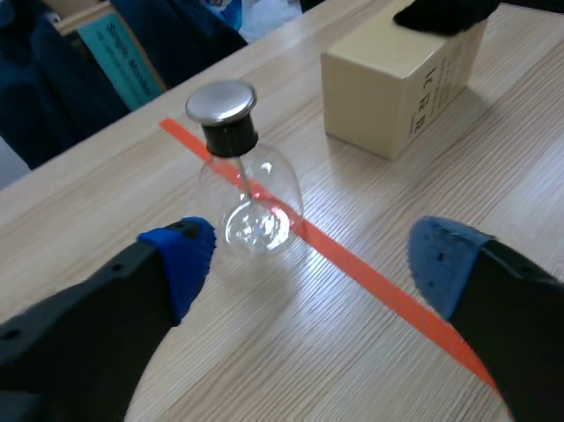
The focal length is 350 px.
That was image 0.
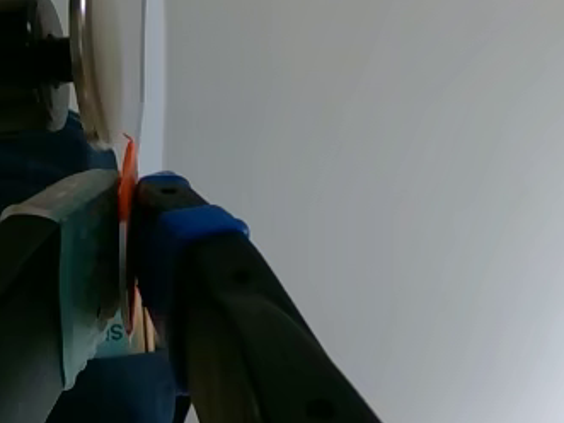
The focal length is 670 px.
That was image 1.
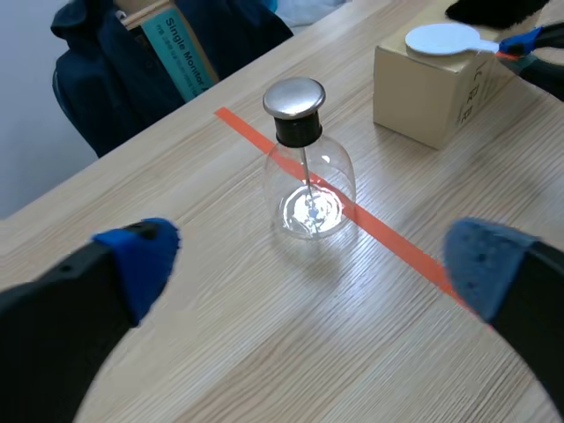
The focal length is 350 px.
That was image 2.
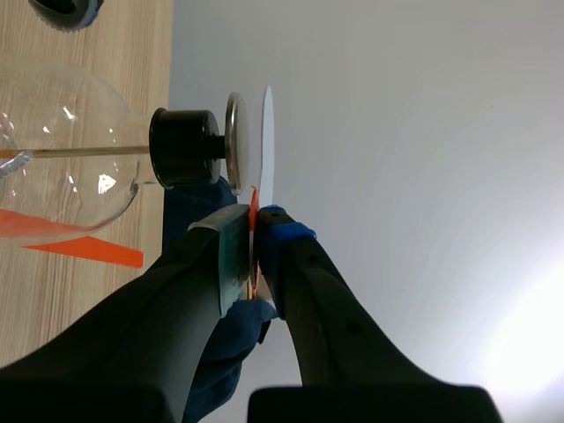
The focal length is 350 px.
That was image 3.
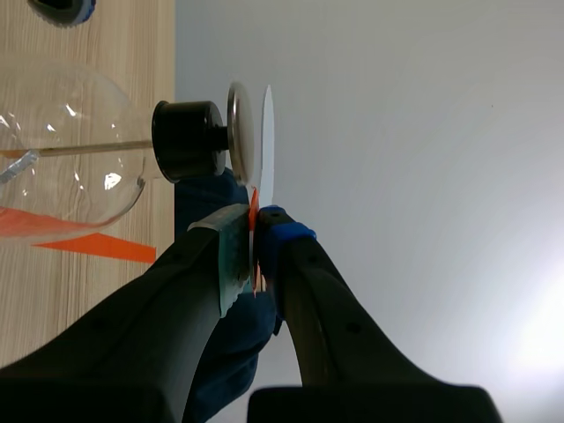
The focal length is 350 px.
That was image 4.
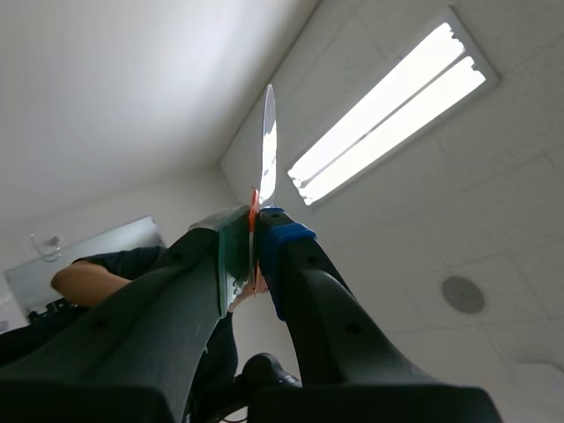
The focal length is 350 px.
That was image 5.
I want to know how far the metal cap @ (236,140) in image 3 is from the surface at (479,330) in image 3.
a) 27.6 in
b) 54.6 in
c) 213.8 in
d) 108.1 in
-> b
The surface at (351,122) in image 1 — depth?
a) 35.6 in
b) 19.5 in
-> a
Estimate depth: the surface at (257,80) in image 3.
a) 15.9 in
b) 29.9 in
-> b
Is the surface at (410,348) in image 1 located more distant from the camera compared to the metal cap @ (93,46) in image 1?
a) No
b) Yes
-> b
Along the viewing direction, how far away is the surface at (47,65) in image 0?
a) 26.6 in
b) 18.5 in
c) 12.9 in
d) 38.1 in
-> b
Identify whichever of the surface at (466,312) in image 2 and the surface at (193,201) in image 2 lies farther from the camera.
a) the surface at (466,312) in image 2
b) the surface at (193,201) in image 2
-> b
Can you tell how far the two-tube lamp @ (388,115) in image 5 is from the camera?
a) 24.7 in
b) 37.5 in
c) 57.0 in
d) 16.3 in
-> c
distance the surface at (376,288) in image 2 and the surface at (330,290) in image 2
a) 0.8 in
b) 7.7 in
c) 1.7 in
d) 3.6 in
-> c
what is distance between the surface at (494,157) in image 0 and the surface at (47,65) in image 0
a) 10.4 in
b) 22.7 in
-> b
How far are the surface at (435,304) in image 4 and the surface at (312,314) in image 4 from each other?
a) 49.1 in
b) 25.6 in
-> a
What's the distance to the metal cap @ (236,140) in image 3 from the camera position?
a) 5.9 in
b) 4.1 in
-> a
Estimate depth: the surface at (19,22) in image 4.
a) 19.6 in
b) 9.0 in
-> b
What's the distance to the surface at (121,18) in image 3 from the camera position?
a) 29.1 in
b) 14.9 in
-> b
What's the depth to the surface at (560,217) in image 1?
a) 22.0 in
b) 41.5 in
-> b
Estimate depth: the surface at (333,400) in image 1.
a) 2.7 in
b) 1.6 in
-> a
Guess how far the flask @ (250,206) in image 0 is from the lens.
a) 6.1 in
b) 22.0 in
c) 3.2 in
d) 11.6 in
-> d
